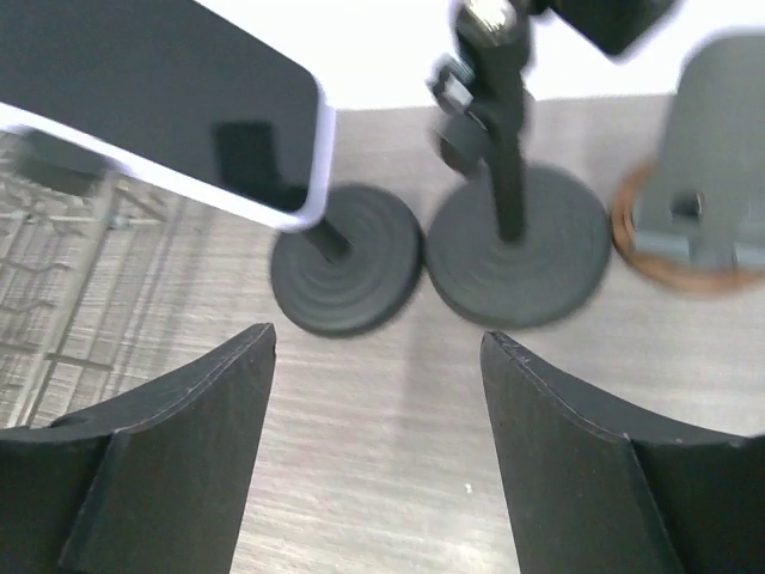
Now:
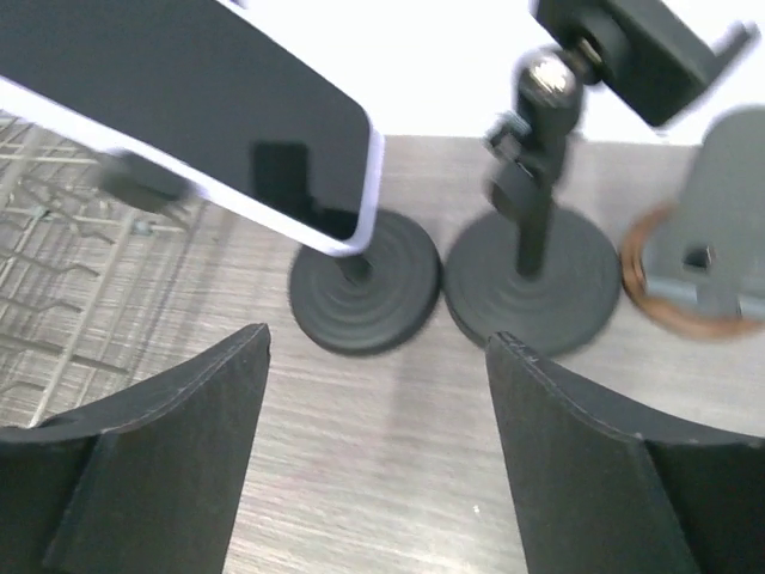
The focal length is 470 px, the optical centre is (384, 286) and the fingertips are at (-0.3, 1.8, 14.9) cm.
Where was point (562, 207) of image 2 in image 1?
[543, 166]
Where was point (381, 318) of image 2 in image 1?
[362, 297]
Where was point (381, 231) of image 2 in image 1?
[359, 207]
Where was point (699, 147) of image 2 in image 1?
[676, 93]
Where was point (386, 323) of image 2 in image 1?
[368, 301]
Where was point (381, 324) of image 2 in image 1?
[363, 303]
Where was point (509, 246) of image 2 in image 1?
[489, 213]
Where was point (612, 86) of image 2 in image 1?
[559, 12]
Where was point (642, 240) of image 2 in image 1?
[632, 196]
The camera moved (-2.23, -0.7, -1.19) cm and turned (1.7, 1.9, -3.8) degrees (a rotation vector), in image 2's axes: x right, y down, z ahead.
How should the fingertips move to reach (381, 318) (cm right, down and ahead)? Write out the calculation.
In image 1: (362, 297)
Lens distortion: small
With the camera's turn undone = (362, 297) rotated by (-1.7, -1.9, 3.8) degrees = (345, 309)
Disparity in x = 345 - 381 = -36 px
Pixels from centre = 345 - 384 = -39 px
Depth = (focal length · move right - pixels from centre · move ahead) / disparity = (470 · (-2.23) - (-39) · (-1.19)) / (-36) = (-1048.1 - 46.41) / (-36) = -1094.51 / (-36) = 30.4 cm
Right of the camera = (x - centre x) · depth / focal length = (381 - 384) · 30.4 / 470 = -0.2 cm
Down from the camera = (y - centre y) · depth / focal length = (318 - 286) · 30.4 / 470 = 2.1 cm
Offset = (right, down, depth) - fingertips = (-0.2, 2.1, 30.4) - (-0.3, 1.8, 14.9) = (0.1, 0.3, 15.5) cm
Between the fingers? no
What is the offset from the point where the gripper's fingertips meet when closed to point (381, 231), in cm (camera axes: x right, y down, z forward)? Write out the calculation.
In image 1: (359, 207)
Lens distortion: small
With the camera's turn undone = (359, 207) rotated by (-1.7, -1.9, 3.8) degrees = (348, 219)
Disparity in x = 348 - 381 = -33 px
Pixels from centre = 348 - 384 = -36 px
Depth = (focal length · move right - pixels from centre · move ahead) / disparity = (470 · (-2.23) - (-36) · (-1.19)) / (-33) = (-1048.1 - 42.84) / (-33) = -1090.94 / (-33) = 33.1 cm
Right of the camera = (x - centre x) · depth / focal length = (381 - 384) · 33.1 / 470 = -0.2 cm
Down from the camera = (y - centre y) · depth / focal length = (231 - 286) · 33.1 / 470 = -3.9 cm
Offset = (right, down, depth) - fingertips = (-0.2, -3.9, 33.1) - (-0.3, 1.8, 14.9) = (0.1, -5.7, 18.2) cm
Between the fingers? no
